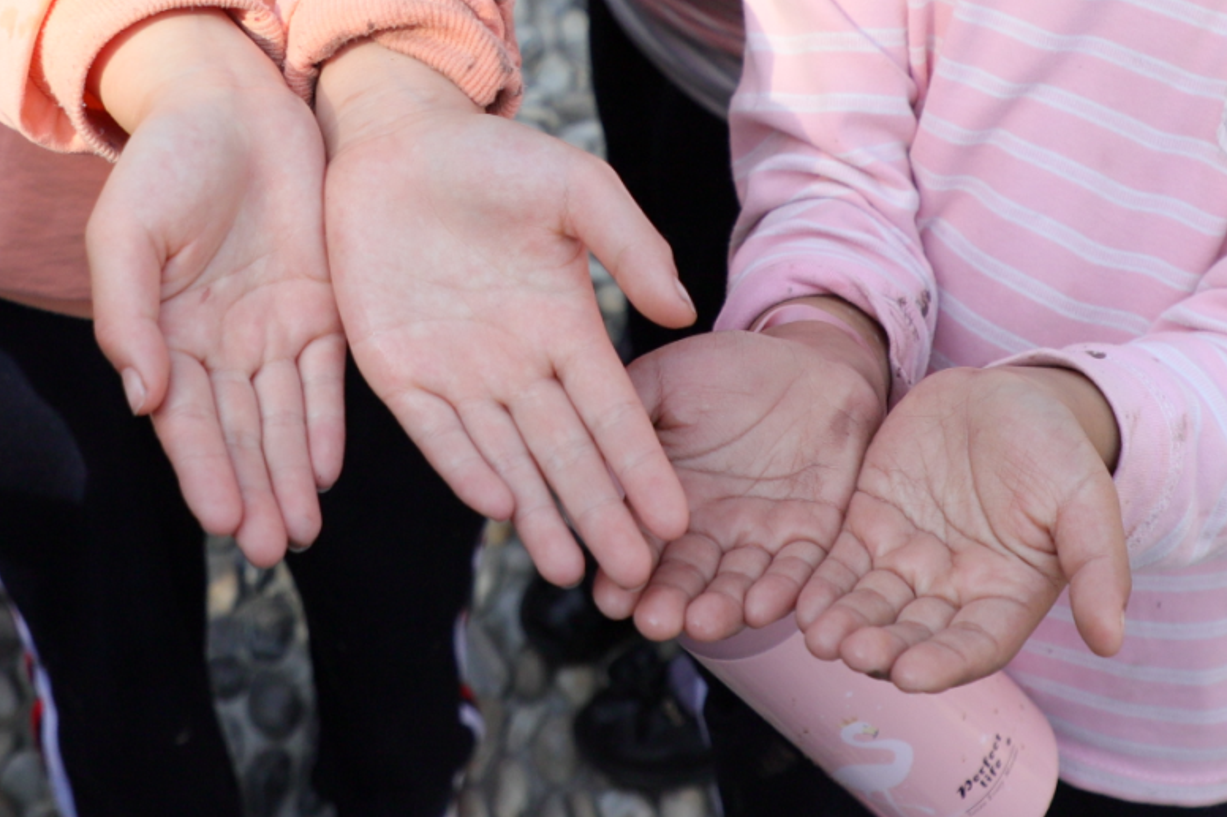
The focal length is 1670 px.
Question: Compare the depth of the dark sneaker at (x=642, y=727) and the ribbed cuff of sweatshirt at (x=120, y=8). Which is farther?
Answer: the dark sneaker

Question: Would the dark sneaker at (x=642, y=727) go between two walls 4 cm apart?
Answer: no

